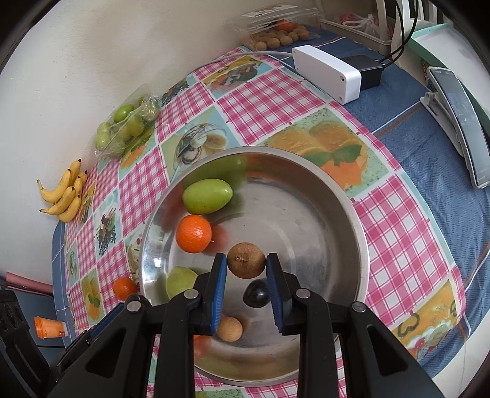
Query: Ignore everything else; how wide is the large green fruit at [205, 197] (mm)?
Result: Approx. 35 mm
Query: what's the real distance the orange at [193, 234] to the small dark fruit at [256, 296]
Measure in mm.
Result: Approx. 83 mm
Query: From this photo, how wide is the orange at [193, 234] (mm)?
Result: Approx. 36 mm
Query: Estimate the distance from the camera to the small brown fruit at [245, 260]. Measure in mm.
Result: Approx. 121 mm
